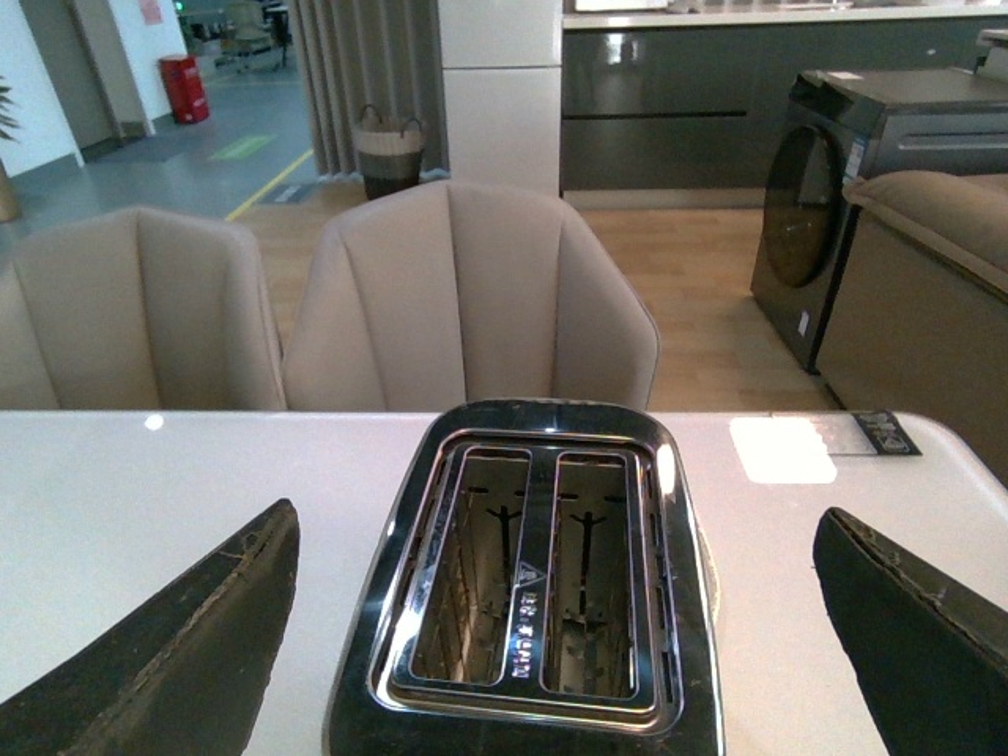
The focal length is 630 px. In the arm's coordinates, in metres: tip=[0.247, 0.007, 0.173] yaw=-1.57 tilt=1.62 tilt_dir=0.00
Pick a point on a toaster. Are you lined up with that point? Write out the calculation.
Toaster: pixel (529, 589)
Where the gripper would land if lowered vertically: below the image
Error right in the image ≈ -0.001 m
Error up in the image ≈ 0.120 m
Image right, in the arm's axes = (cos(yaw), sin(yaw)) = (cos(-1.57), sin(-1.57)) = (0.001, -1.000)
Image up, in the arm's axes = (-sin(yaw), cos(yaw)) = (1.000, 0.001)
Move = error right · image right + error up · image up = -0.001 · (0.001, -1.000) + 0.120 · (1.000, 0.001) = (0.120, 0.001) m
Goal = tip + move = (0.247, 0.007) + (0.120, 0.001) = (0.367, 0.008) m
Length of the move = √(0.120² + 0.001²) = 0.120 m
Lined up (within 0.02 m)? 0.120 ≥ 0.02, so no
